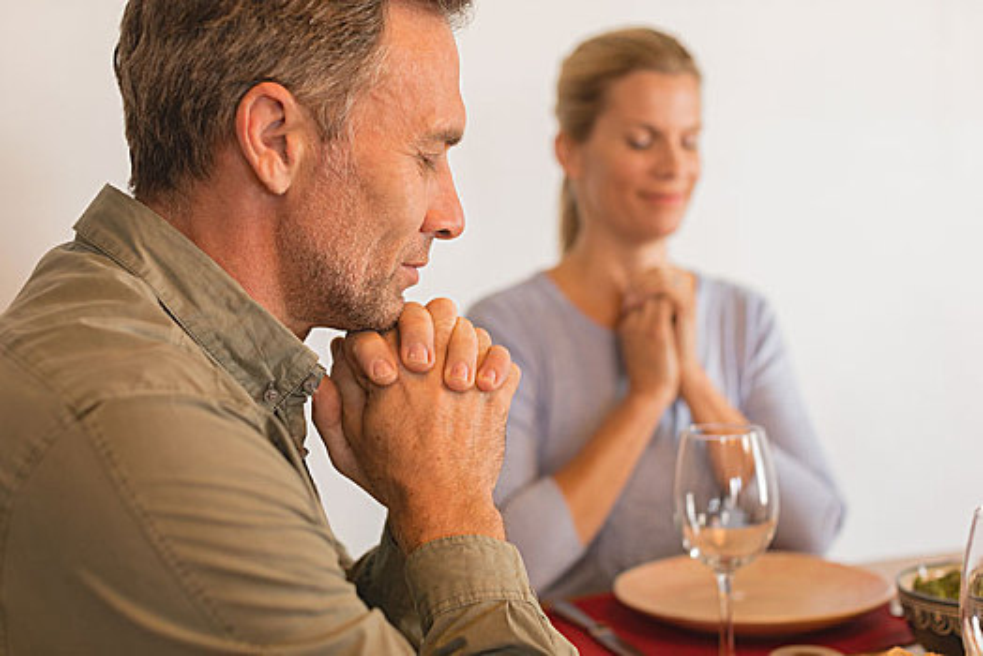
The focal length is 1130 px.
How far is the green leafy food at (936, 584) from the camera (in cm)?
119.5
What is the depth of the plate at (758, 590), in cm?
137.4
